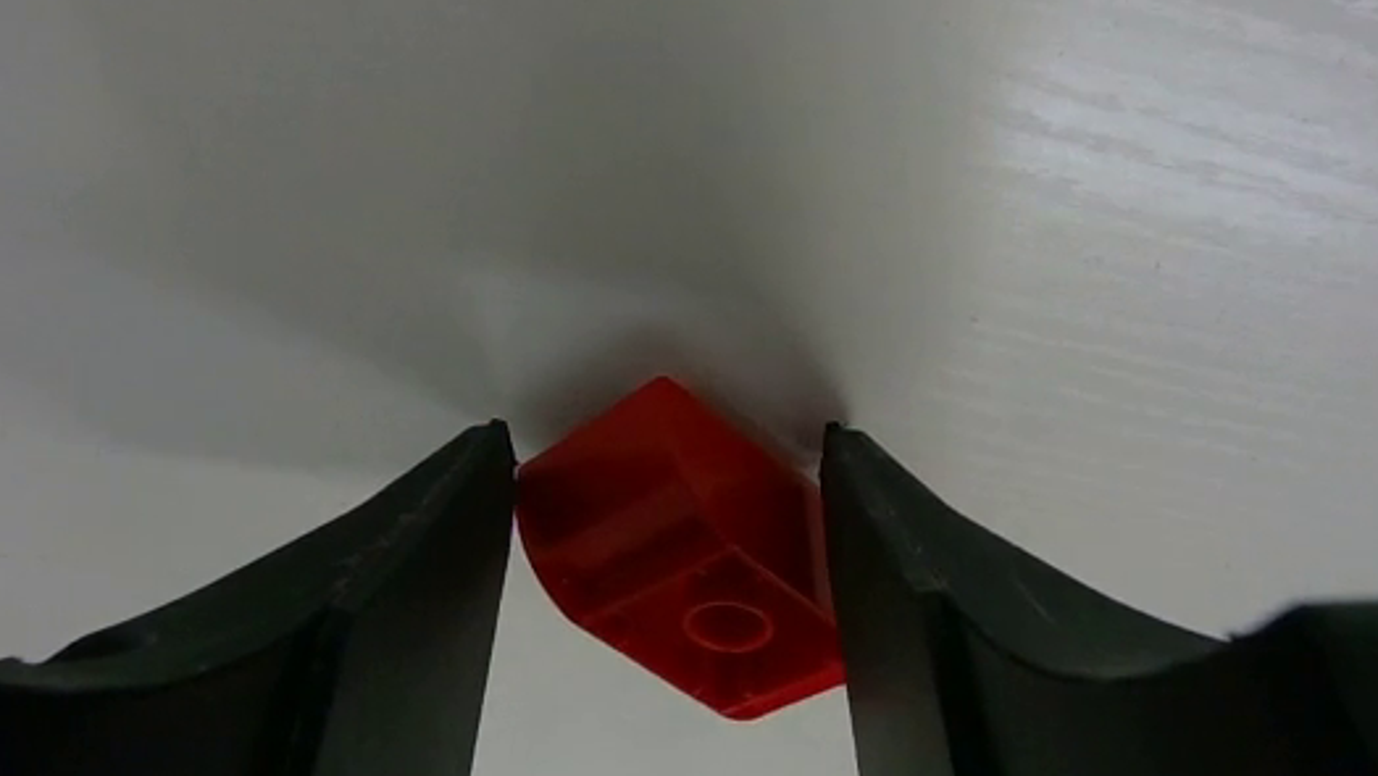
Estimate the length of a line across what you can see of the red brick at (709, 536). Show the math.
Real span ≈ 3.5 cm
Edge pixels: (622, 653), (774, 451)
Span in pixels = √((774 − 622)² + (653 − 451)²) = 253 px
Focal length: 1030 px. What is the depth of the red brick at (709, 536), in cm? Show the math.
Depth = focal length × real span / span in pixels = 1030 × 3.5 / 253 = 14.2 cm
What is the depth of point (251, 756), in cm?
6.3
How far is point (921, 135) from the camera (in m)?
0.12
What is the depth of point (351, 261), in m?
0.14
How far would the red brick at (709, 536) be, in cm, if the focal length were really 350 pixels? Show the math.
Depth = focal length × real span / span in pixels = 350 × 3.5 / 253 = 4.8 cm
